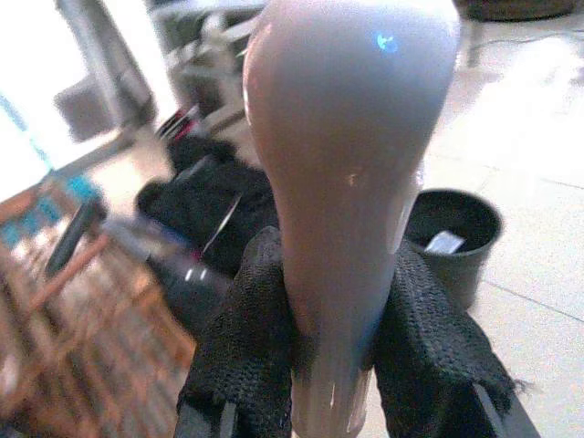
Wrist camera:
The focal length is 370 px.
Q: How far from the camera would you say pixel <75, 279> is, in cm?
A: 60.7 centimeters.
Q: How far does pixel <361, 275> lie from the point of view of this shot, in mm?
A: 59 millimeters.
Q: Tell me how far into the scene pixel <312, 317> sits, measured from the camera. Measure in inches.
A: 2.6 inches.
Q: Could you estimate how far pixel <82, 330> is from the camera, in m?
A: 0.531 meters.
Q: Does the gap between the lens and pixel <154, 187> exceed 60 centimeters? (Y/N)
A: Y.
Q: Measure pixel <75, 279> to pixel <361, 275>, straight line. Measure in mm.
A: 667 millimeters.
